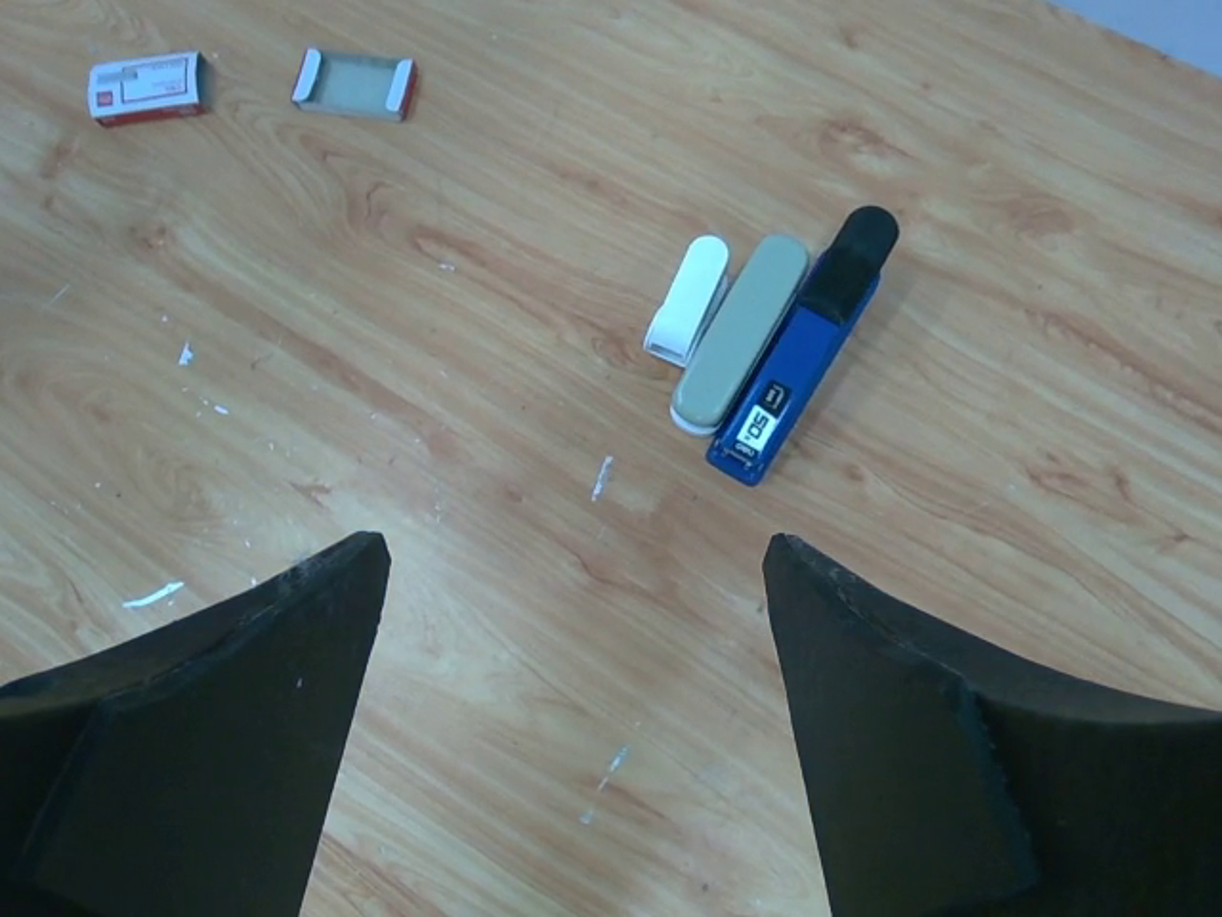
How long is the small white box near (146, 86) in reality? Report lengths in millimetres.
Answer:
close to 70 millimetres
